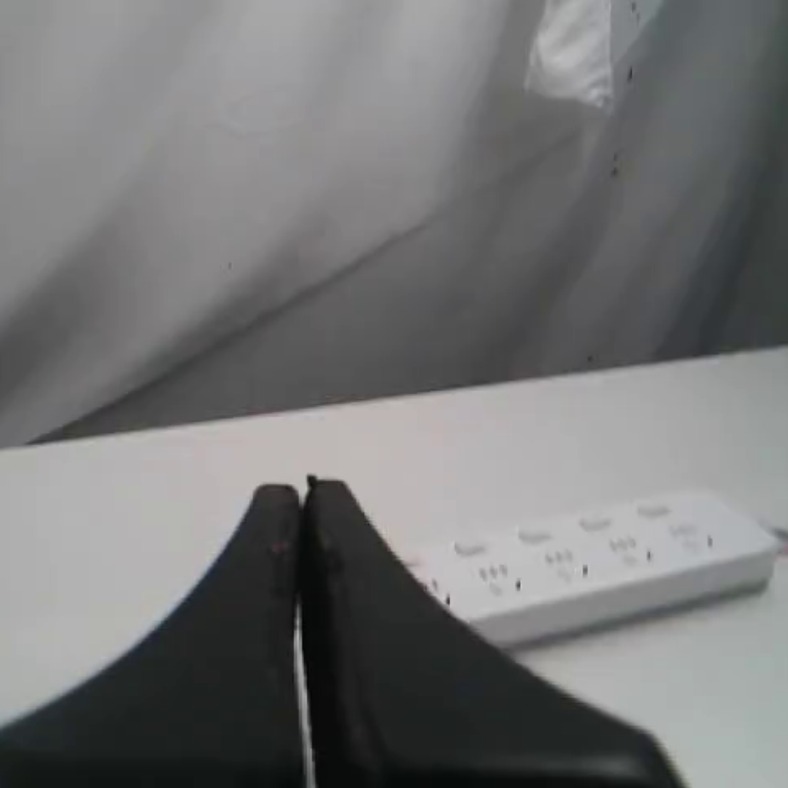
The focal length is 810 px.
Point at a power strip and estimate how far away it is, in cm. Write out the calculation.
Position in the image: (593, 568)
Edges: (583, 511), (606, 624)
Apparent size = √((606 − 583)² + (624 − 511)²) = 115 px
Physical size ≈ 6.8 cm
Distance = focal length × physical size ÷ apparent size = 810 × 6.8 ÷ 115 = 47.9 cm
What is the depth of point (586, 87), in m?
0.915
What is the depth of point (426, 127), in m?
0.850
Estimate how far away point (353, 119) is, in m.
0.816
